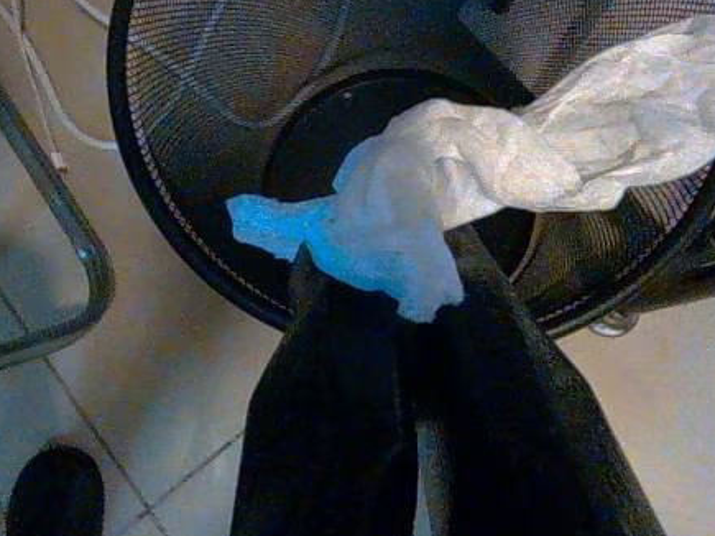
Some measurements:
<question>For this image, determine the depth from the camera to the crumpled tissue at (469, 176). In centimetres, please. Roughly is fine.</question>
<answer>8 cm.</answer>
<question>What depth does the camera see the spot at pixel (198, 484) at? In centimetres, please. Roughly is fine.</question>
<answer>54 cm.</answer>
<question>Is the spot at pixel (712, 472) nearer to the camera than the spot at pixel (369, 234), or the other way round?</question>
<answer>The spot at pixel (369, 234).</answer>
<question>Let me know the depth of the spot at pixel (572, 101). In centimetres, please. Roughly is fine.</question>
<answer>9 cm.</answer>
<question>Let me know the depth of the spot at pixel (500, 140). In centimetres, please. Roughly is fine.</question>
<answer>8 cm.</answer>
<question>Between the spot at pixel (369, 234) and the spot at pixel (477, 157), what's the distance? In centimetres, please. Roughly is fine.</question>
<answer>2 cm.</answer>
